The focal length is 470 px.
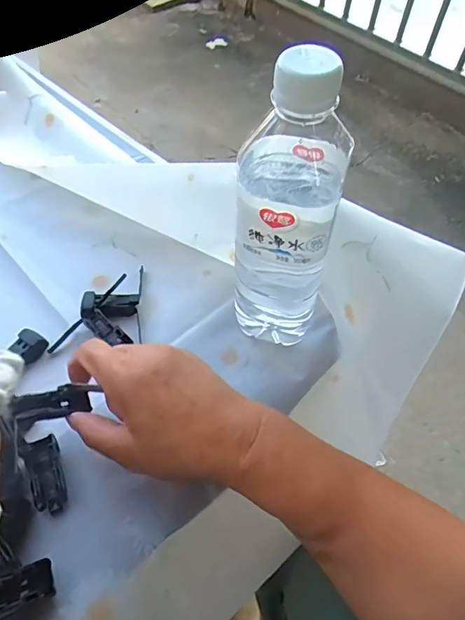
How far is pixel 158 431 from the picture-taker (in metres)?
0.261

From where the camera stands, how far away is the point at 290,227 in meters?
0.267

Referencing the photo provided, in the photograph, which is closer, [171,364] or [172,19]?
[171,364]

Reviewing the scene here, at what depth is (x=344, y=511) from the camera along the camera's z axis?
266 millimetres

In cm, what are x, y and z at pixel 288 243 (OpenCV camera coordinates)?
(3.3, -4.0, 27.7)

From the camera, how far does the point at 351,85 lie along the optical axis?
1.664 m

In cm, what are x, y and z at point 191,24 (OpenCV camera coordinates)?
(-17.3, -120.9, 197.2)

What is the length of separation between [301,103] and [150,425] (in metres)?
0.185

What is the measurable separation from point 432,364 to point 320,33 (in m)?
1.427

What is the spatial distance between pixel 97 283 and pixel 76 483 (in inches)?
6.69

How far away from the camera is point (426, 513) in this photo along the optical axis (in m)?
0.288

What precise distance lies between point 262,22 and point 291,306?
1978 mm

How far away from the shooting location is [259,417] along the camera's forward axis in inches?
11.08

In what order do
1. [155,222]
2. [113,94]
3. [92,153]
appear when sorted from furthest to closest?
[113,94] → [92,153] → [155,222]

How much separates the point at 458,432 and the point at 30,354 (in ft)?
2.677

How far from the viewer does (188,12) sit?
6.742 ft

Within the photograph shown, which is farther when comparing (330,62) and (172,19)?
(172,19)

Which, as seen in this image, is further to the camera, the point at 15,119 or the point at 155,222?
the point at 15,119

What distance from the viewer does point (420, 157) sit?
1491 mm

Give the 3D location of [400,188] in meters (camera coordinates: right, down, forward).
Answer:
(0.494, -0.356, 1.367)

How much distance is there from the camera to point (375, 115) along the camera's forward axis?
1603 millimetres

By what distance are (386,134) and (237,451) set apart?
1477 millimetres

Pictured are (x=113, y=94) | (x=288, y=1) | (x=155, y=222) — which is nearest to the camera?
(x=155, y=222)
